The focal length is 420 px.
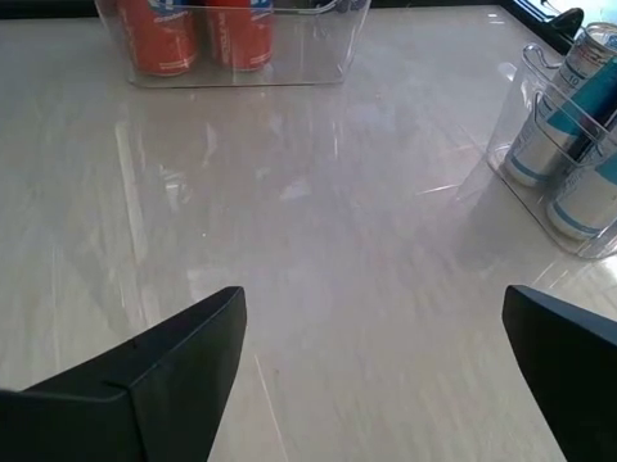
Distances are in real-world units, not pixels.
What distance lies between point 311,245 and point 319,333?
0.072 metres

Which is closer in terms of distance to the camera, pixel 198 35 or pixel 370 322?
pixel 370 322

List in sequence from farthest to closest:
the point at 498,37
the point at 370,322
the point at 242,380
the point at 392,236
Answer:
the point at 498,37
the point at 392,236
the point at 370,322
the point at 242,380

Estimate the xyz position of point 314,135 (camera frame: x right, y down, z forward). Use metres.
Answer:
(0.006, -0.092, 0.402)

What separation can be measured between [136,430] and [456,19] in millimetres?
683

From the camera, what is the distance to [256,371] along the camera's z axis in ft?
0.843

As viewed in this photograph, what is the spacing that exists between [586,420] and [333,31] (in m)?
0.421

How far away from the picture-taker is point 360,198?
0.355 m

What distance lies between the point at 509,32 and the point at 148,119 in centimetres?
52.3

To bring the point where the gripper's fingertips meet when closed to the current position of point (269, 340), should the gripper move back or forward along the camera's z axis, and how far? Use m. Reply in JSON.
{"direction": "forward", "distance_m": 0.162}

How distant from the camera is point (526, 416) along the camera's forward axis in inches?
9.88

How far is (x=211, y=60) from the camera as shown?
416 millimetres

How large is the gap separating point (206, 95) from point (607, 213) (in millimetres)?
376

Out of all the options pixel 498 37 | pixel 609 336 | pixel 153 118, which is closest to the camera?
pixel 609 336

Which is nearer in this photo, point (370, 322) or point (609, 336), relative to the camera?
point (609, 336)

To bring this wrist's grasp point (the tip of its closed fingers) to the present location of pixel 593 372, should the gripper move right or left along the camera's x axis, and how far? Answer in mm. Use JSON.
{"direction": "right", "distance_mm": 32}

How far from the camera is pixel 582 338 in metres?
0.072

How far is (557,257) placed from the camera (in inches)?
13.11

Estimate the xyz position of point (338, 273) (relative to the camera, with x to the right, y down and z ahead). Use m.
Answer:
(0.023, 0.032, 0.306)

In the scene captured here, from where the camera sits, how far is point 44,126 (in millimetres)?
376

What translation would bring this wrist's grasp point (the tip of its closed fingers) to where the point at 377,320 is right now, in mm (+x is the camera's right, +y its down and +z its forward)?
(29, 43, 177)

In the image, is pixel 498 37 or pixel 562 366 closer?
pixel 562 366

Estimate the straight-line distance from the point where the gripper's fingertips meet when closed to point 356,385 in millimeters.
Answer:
167

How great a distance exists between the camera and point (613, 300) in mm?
310

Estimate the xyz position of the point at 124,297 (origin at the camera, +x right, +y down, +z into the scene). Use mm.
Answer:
(-120, 43, 282)

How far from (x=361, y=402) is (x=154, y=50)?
35.7 cm

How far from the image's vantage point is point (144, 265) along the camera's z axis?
0.298m
